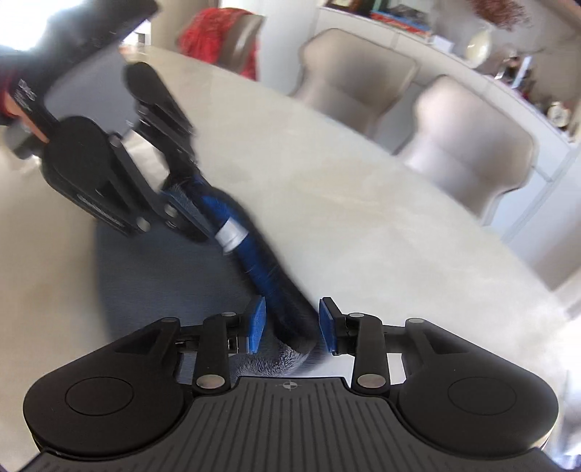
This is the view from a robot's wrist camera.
- estimated depth of pixel (x=443, y=201): 39.2 cm
- estimated 3D distance, pixel (x=326, y=135) to pixel (x=401, y=169): 14.2 cm
- pixel (x=87, y=327) depth from viewpoint: 18.3 cm
- pixel (x=256, y=212) depth (from camera): 30.3 cm
- further back: pixel (x=374, y=112) or pixel (x=401, y=169): pixel (x=374, y=112)
- pixel (x=326, y=135) range from camera: 44.6 cm
